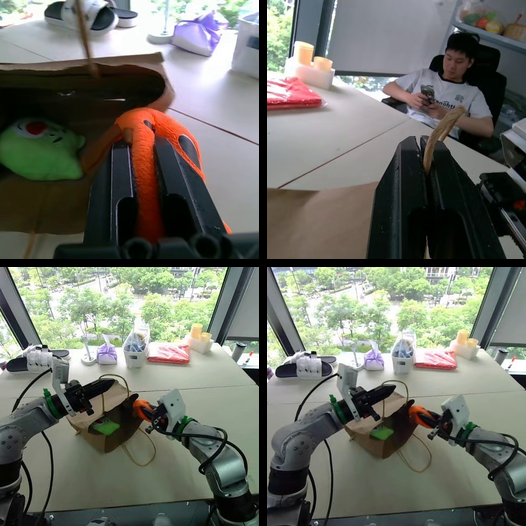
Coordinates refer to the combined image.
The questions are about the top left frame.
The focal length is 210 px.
What is the depth value of the green toy at [37, 149]? No need to be exact.
=> 20 cm
Which object, the spot at pixel [122, 149] or the spot at pixel [85, 138], has more distance to the camera?
=> the spot at pixel [85, 138]
Judging by depth only, is the spot at pixel [19, 187] nearer to the viewer than the spot at pixel [135, 192]? Return a boolean.
=> false
what's the real distance the spot at pixel [43, 141] to the green toy at [37, 149]
No need to be exact.
=> 1 cm
Tell which is farther away: the spot at pixel [39, 221] or the spot at pixel [43, 141].
=> the spot at pixel [43, 141]
What's the depth of the spot at pixel [43, 245] in this frame? No need to be exact.
=> 18 cm
The spot at pixel [85, 138] and the spot at pixel [122, 149]: distance? No need to be exact.
=> 17 cm
